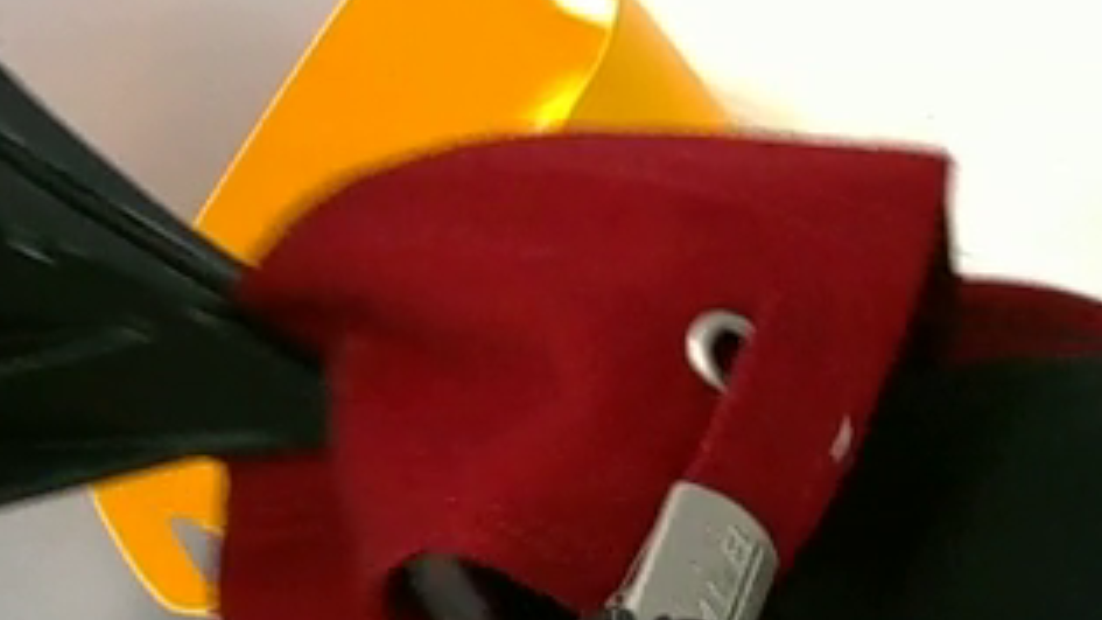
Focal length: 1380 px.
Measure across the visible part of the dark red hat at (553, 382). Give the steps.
Real size: about 13.8 cm
Edge pixels: (221, 594), (918, 151)
Size in pixels = sqrt((918 - 221)^2 + (594 - 151)^2) = 826 px
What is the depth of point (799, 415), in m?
0.16
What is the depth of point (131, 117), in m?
0.69
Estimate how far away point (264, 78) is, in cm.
72.5
